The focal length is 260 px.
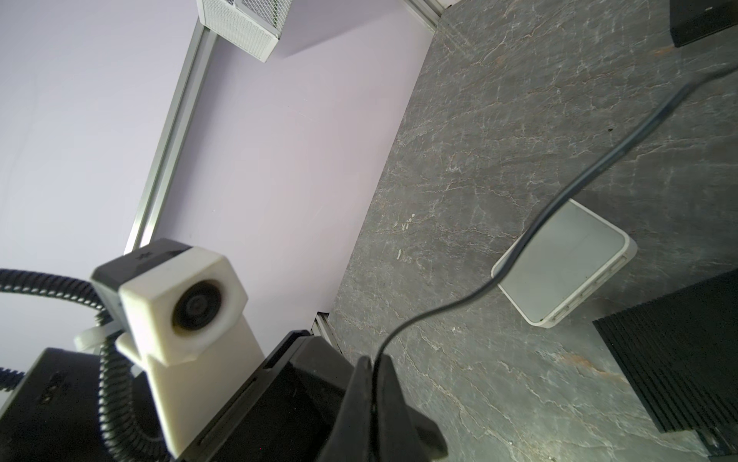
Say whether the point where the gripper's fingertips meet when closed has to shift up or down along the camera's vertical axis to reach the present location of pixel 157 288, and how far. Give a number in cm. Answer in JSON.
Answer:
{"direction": "up", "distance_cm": 2.9}

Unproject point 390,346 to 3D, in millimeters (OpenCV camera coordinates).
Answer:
(28, 187, 417)

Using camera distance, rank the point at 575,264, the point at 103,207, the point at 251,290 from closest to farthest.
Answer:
the point at 575,264
the point at 103,207
the point at 251,290

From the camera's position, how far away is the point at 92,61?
1.258 ft

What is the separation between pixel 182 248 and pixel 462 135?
0.40 m

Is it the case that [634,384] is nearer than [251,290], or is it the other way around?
[634,384]

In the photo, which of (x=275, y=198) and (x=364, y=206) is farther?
(x=364, y=206)

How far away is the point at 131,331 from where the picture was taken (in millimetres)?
95

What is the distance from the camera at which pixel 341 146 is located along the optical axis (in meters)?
0.59

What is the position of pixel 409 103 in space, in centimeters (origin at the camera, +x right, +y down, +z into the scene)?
(8.1, -24.4, 57.2)

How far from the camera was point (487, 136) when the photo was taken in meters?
0.37

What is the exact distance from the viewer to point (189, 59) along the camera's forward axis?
0.42 metres

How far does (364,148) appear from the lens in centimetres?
61.5

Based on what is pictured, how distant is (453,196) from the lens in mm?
392

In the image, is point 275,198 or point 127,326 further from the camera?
point 275,198

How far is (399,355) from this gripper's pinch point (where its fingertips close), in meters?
0.33

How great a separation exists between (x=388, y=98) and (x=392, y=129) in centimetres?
6.5

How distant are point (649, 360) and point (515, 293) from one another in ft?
0.32

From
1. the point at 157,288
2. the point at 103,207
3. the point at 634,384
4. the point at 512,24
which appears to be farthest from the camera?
the point at 103,207

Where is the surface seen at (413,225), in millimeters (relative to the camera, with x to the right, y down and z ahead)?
(71, 5, 451)

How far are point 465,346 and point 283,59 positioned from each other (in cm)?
54.9

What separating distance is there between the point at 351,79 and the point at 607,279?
1.771 ft

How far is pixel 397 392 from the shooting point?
0.07 meters

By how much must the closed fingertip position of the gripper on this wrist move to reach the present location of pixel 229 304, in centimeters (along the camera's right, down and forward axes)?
(-6.2, -1.6, 2.0)

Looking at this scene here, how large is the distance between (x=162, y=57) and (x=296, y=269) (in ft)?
1.42

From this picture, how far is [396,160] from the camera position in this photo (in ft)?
1.83

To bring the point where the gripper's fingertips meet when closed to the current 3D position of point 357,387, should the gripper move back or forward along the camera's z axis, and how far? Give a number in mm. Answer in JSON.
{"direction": "back", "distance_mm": 21}
